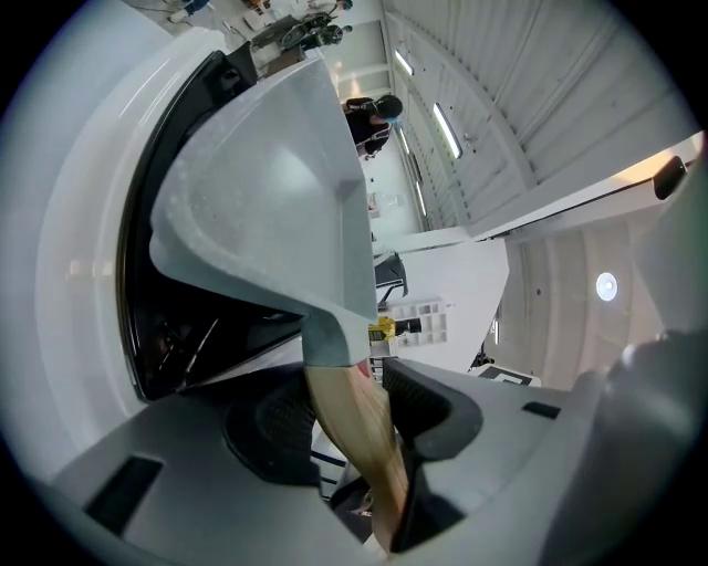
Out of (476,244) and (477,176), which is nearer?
(477,176)

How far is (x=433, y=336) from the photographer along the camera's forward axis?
3.52m

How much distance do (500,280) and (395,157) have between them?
5463mm

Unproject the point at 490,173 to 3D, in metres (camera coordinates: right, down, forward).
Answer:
(2.022, -1.588, 1.778)

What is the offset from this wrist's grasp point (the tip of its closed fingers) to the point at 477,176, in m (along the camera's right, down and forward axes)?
(2.078, -1.811, 2.031)

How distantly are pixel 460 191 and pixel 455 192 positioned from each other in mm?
122

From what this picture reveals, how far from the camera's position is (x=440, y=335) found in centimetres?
349.0

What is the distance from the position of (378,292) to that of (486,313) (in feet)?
9.64

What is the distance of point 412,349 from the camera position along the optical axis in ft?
11.99

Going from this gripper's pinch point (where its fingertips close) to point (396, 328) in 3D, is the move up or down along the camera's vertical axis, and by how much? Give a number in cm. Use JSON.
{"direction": "down", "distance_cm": 5.5}

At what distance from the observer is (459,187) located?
112.32 inches

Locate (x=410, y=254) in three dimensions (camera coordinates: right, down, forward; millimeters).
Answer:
(1305, -588, 3601)

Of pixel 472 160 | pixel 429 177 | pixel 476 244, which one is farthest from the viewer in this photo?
pixel 429 177

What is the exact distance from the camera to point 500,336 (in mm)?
6110

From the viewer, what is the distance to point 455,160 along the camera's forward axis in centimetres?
264.5

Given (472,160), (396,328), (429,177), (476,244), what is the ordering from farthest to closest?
1. (429,177)
2. (476,244)
3. (472,160)
4. (396,328)

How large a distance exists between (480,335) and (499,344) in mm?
5058

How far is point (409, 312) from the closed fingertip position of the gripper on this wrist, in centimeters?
376.2

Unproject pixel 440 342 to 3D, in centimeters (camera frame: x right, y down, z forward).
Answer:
(205.2, 143.0, 350.2)

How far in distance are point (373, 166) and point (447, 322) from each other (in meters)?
5.83

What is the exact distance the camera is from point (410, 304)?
358.1cm

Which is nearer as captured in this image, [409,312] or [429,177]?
[409,312]

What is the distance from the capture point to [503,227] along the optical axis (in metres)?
1.71

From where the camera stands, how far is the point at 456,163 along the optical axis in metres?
2.63

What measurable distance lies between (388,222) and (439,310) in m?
3.46

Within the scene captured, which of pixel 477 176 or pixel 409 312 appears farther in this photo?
pixel 409 312
